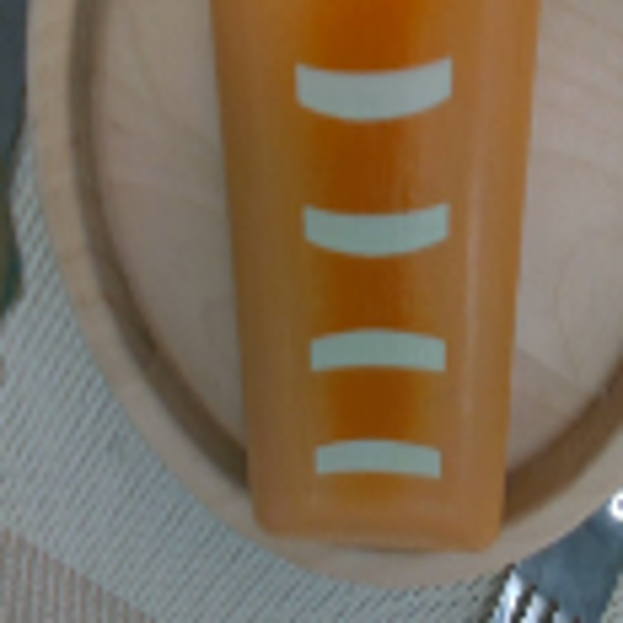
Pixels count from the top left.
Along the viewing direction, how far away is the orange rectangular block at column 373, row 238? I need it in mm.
~107 millimetres.
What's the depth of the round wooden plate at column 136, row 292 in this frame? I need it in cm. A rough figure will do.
~14 centimetres.
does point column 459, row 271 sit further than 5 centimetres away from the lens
Yep.
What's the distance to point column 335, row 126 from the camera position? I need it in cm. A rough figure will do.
~10 centimetres.
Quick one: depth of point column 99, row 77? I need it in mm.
~130 millimetres.
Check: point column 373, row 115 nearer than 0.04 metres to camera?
Nope.
